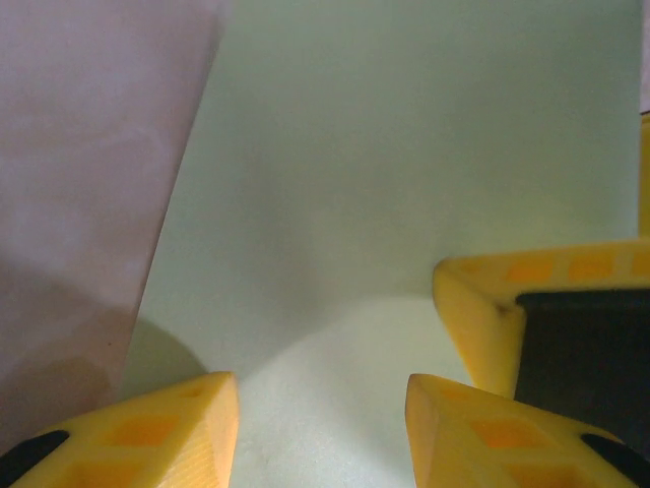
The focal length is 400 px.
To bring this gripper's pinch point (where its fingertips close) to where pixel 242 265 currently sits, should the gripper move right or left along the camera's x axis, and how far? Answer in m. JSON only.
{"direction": "left", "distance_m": 0.019}

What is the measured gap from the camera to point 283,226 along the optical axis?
0.325 ft

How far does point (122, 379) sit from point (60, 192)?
1.48 inches

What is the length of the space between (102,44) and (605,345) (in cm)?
10.4

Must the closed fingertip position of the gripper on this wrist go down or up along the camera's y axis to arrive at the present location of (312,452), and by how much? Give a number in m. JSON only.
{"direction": "down", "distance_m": 0.026}

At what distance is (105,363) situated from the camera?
7.6 cm

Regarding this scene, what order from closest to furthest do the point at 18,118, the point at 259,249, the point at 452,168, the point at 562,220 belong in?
the point at 18,118
the point at 259,249
the point at 452,168
the point at 562,220

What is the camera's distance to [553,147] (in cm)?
16.0

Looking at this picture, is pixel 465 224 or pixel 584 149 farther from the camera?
pixel 584 149

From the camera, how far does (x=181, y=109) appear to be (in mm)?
79

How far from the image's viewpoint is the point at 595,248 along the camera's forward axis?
0.08m

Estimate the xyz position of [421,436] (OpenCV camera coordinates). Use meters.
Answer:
(0.021, 0.039, 0.081)

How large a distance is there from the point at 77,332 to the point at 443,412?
0.223ft

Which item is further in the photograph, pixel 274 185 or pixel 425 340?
pixel 425 340

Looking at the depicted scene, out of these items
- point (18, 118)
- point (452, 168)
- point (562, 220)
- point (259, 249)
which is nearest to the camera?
point (18, 118)

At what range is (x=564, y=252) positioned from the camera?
3.45 inches

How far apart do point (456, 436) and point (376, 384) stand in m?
0.07

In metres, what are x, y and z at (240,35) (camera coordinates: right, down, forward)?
(-0.017, -0.046, 0.085)

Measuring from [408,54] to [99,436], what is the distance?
0.12 metres

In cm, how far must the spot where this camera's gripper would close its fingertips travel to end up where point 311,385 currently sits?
1.9

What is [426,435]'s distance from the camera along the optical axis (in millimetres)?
79

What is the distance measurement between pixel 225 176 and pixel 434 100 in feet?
0.25

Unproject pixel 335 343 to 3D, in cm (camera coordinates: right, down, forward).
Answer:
(0.5, 2.8, 11.6)

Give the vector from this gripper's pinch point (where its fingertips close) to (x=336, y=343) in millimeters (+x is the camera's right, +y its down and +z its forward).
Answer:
(5, -6, 23)

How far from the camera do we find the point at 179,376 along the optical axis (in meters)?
0.09

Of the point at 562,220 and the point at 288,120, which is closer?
the point at 288,120

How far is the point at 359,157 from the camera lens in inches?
4.31
